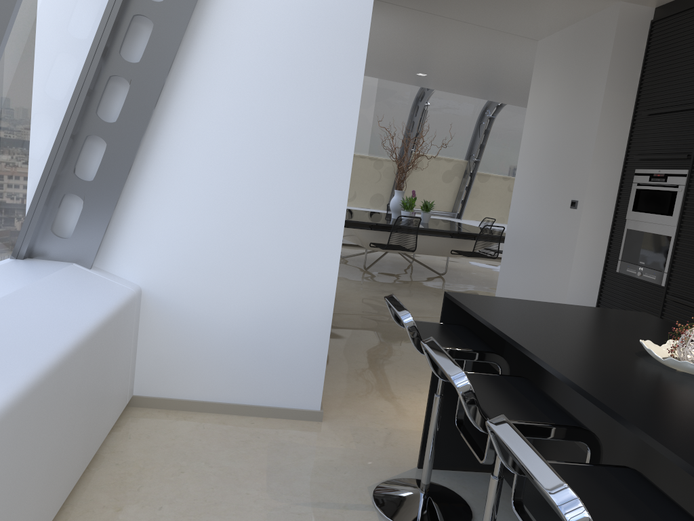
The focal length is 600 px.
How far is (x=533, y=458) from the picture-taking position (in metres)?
1.10

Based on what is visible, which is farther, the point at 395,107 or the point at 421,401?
the point at 395,107

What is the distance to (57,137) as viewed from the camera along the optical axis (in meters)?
2.68

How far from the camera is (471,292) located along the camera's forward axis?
800cm

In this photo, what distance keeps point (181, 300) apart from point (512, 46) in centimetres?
495

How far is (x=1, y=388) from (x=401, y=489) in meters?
1.61

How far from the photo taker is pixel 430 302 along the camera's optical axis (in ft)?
22.7

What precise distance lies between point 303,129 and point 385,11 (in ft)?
10.9

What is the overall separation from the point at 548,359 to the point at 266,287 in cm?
166

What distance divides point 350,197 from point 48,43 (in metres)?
9.54

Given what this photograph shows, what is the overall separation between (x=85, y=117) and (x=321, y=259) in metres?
1.30

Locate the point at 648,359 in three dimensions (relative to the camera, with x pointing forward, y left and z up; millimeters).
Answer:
(1945, -975, -321)

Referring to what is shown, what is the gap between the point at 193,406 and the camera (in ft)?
10.3

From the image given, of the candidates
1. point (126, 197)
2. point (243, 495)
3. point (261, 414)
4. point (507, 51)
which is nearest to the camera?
point (243, 495)

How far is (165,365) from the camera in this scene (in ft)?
10.2

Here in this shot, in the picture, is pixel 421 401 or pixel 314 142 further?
pixel 421 401

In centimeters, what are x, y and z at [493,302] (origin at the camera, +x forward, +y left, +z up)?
(262, -64, -18)

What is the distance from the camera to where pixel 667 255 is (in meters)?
4.19

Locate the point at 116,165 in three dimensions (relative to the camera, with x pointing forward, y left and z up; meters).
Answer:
(2.84, 1.09, 0.45)

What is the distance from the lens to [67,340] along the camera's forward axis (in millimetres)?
2040

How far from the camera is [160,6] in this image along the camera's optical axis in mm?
2754

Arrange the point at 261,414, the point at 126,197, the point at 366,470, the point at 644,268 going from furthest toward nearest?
the point at 644,268
the point at 261,414
the point at 126,197
the point at 366,470

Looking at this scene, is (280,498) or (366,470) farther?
(366,470)
